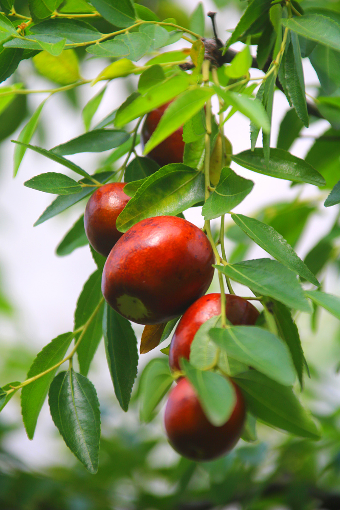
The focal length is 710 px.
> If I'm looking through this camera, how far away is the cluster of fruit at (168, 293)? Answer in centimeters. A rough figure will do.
19 cm
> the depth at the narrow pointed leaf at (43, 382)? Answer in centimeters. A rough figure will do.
22 cm
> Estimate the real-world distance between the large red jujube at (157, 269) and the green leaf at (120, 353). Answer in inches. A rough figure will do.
2 in
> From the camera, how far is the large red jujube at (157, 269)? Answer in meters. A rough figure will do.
0.19 m
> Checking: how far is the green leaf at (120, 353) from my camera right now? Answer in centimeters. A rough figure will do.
22 cm
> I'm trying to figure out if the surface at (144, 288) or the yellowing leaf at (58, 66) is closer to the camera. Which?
The surface at (144, 288)
